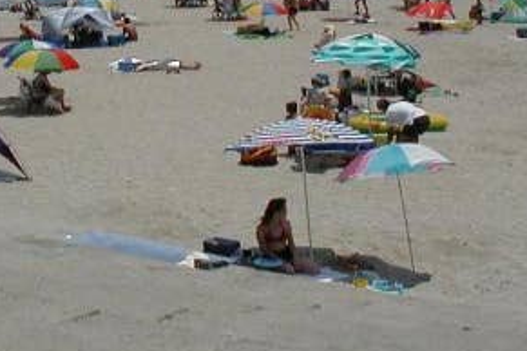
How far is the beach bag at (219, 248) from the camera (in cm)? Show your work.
Endpoints: (202, 243), (241, 249)
Real size ≈ 32.3 cm
Size in pixels = √((241 − 202)² + (249 − 243)²) = 39 px
Focal length ≈ 1140 px
Distance = focal length × real size / size in pixels = 1140 × 32.3 / 39 = 944.2 cm
